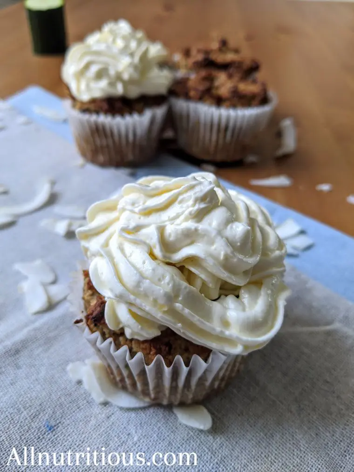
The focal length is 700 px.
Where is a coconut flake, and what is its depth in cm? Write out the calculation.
Location: (102, 384)
Edge pixels: (70, 363), (147, 406)
Span in the image = sqrt((147 - 70)**2 + (406 - 363)**2) = 88 px
Physical span ~ 3.1 cm
Depth = focal length * physical span / span in the image = 700 * 3.1 / 88 = 24.7 cm
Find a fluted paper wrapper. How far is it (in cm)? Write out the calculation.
Location: (157, 372)
Edge pixels: (68, 298), (216, 392)
Span in the image = sqrt((216 - 68)**2 + (392 - 298)**2) = 175 px
Physical span ~ 5.8 cm
Depth = focal length * physical span / span in the image = 700 * 5.8 / 175 = 23.2 cm
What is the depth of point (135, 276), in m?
0.21
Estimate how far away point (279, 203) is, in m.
0.33
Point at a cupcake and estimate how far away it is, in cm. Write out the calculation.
Location: (180, 286)
Edge pixels: (167, 403), (191, 174)
Span in the image = sqrt((191 - 167)**2 + (403 - 174)**2) = 230 px
Physical span ~ 7.3 cm
Depth = focal length * physical span / span in the image = 700 * 7.3 / 230 = 22.2 cm
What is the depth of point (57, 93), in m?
0.41
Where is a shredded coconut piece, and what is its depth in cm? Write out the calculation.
Location: (62, 225)
Edge pixels: (39, 225), (84, 225)
Span in the image = 84 - 39 = 45 px
Physical span ~ 2.0 cm
Depth = focal length * physical span / span in the image = 700 * 2.0 / 45 = 31.1 cm
